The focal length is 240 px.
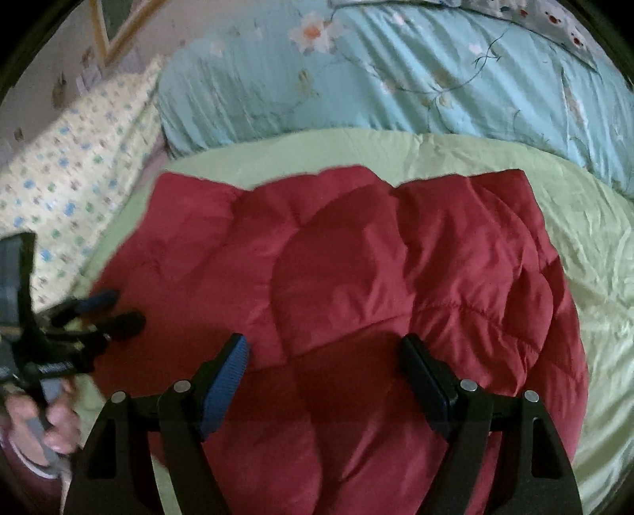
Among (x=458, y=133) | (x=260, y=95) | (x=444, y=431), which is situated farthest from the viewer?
(x=260, y=95)

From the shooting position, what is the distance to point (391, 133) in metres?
0.418

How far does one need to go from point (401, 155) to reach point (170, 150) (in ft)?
2.485

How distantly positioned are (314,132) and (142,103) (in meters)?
0.567

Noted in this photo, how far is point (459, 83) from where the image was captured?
0.289 metres

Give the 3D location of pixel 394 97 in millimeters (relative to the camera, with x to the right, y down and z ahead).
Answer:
(142, -326, 367)

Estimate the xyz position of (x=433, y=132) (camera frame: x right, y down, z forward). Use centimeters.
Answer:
(22.2, -26.7, 38.6)

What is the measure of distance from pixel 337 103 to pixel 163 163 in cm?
57.3

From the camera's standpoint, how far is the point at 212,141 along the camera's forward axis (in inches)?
23.49

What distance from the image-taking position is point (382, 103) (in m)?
0.386

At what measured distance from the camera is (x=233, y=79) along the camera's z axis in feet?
1.378

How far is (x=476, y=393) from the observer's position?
0.204 feet

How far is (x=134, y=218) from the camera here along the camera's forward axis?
0.451 metres

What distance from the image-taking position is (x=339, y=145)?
1.416 feet

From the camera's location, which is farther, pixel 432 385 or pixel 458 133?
pixel 458 133

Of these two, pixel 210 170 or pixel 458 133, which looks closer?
pixel 458 133

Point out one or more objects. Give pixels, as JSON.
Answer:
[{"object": "cream pillow", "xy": [79, 178]}]

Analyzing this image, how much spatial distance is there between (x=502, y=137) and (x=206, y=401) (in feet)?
1.823
